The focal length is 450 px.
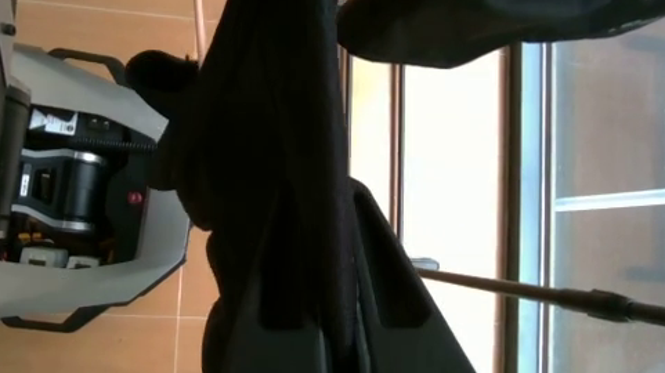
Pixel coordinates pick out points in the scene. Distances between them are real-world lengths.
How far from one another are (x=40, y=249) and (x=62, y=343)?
11.67 inches

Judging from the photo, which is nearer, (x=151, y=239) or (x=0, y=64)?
(x=0, y=64)

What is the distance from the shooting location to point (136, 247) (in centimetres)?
90.5

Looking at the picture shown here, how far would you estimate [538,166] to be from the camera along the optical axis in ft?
4.40

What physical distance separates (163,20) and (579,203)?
1.25 meters

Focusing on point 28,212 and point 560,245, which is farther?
point 560,245

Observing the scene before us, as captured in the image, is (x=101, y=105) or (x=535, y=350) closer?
(x=101, y=105)

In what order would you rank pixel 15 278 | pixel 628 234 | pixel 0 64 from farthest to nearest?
pixel 628 234, pixel 15 278, pixel 0 64

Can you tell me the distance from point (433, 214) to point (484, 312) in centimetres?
31.8

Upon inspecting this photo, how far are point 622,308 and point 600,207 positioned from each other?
0.91 m

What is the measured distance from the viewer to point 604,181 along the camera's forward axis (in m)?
1.28

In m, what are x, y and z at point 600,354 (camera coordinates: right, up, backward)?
(0.734, -0.464, -1.279)

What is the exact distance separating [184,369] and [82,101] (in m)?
0.69

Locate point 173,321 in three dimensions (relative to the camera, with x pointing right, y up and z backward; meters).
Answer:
(-0.409, -0.346, -1.100)

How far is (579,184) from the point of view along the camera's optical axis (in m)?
1.36

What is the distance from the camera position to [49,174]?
2.888 feet

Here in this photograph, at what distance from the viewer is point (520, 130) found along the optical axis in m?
1.33

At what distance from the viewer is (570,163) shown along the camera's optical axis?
1387 mm

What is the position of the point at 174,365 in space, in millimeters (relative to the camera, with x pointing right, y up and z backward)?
(-404, -459, -1091)

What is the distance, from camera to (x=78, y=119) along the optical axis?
0.90 metres

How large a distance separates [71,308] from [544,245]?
125.9 centimetres

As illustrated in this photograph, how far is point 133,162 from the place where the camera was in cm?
91.7

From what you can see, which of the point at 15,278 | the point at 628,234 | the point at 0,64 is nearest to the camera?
the point at 0,64
